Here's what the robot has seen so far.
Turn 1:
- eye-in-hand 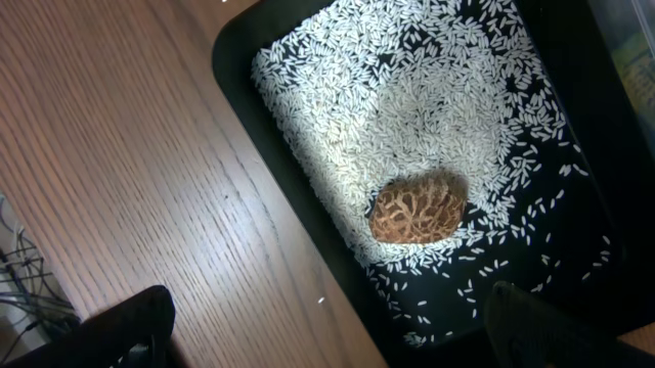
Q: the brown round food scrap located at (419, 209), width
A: 1.7 inches, roughly.
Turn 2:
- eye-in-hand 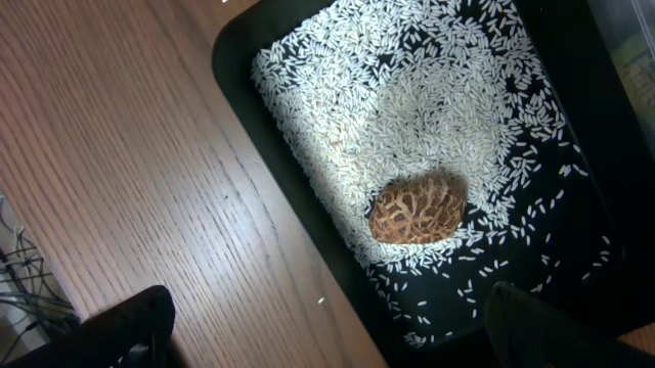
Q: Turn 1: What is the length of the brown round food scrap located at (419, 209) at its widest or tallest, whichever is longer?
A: 2.6 inches.
